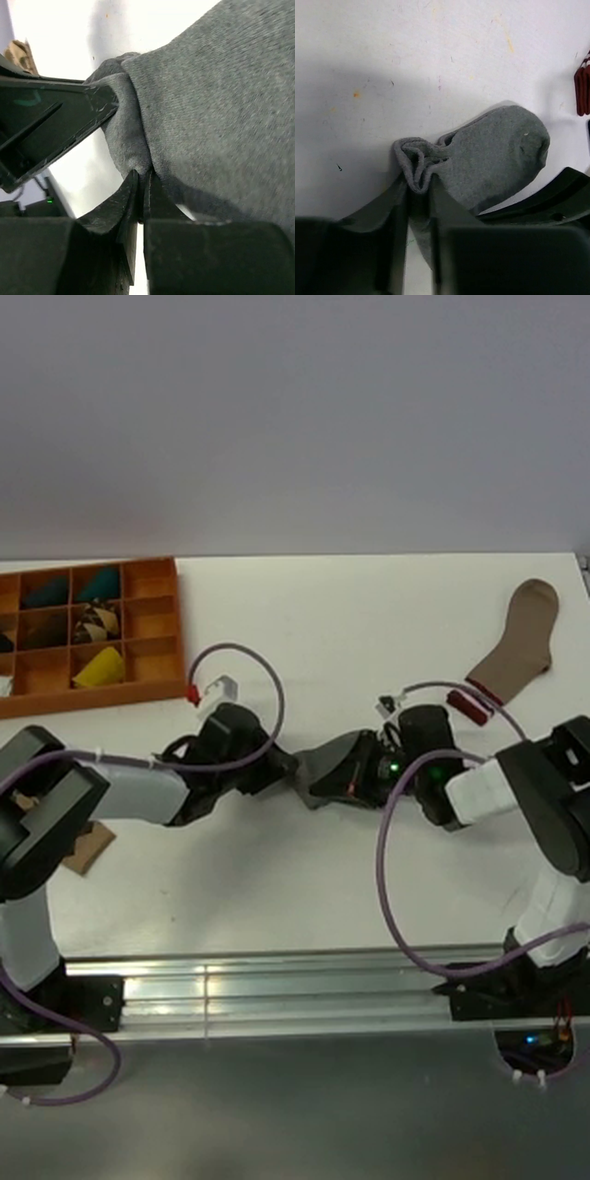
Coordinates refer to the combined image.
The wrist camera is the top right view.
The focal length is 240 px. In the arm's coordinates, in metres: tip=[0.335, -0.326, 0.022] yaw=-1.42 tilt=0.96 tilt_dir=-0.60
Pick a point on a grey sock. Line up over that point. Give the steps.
Grey sock: at (492, 154)
Spot straight below the gripper: (409, 173)
Offset right in the picture ~ 0.082 m
Offset up in the picture ~ 0.000 m
Picture right, in the arm's axes = (cos(yaw), sin(yaw)) = (cos(-1.42), sin(-1.42)) = (0.150, -0.989)
Picture up, in the arm's axes = (-sin(yaw), cos(yaw)) = (0.989, 0.150)
Move = offset right * picture right + offset up * picture up = 0.082 * (0.150, -0.989) + 0.000 * (0.989, 0.150) = (0.012, -0.081) m
New position = tip + move = (0.335, -0.326) + (0.012, -0.081) = (0.347, -0.407) m
Distance to move = sqrt(0.012**2 + (-0.081)**2) = 0.082 m
Lined up before the move (within 0.02 m)? 0.082 >= 0.02, so no
